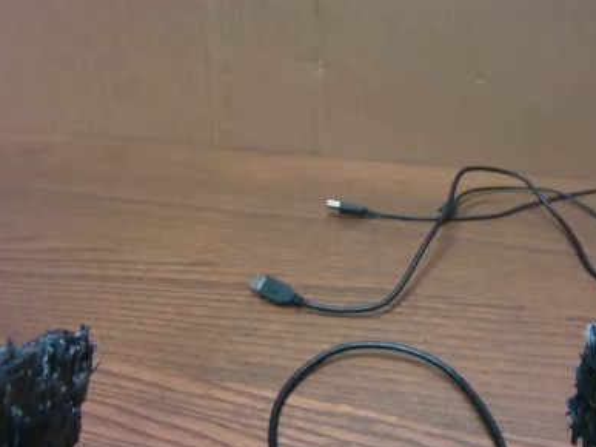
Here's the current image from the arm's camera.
The small plug at pixel <267, 285> lies to the gripper's left.
To be level with the small plug at pixel <267, 285>, the gripper must still advance 252 millimetres.
